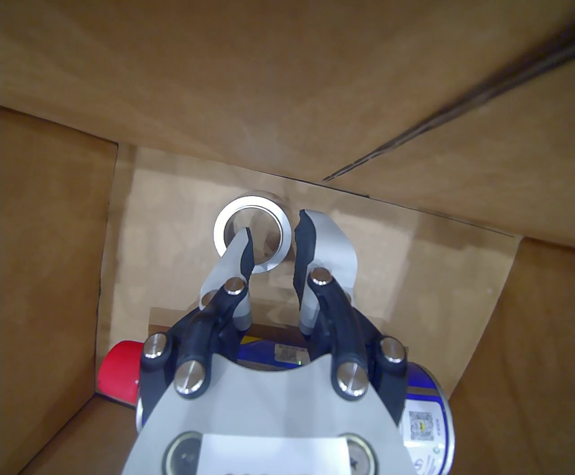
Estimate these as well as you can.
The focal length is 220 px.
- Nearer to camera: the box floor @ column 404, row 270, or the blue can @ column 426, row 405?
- That's the blue can.
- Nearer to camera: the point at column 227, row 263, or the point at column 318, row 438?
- That's the point at column 318, row 438.
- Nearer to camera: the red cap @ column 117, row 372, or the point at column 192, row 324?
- That's the point at column 192, row 324.
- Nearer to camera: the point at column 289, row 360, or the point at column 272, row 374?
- That's the point at column 272, row 374.
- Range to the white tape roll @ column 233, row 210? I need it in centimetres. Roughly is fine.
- Roughly 14 centimetres from the viewpoint.
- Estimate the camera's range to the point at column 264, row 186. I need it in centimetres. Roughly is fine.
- 14 centimetres or so.
